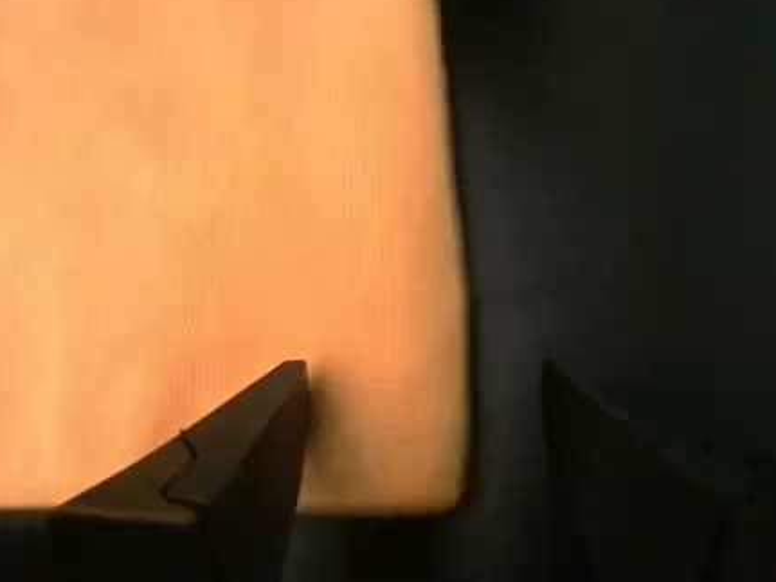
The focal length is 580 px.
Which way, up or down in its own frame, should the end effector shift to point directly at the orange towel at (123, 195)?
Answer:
up
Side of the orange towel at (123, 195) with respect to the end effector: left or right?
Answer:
left
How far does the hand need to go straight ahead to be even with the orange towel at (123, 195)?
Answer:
1.5 inches
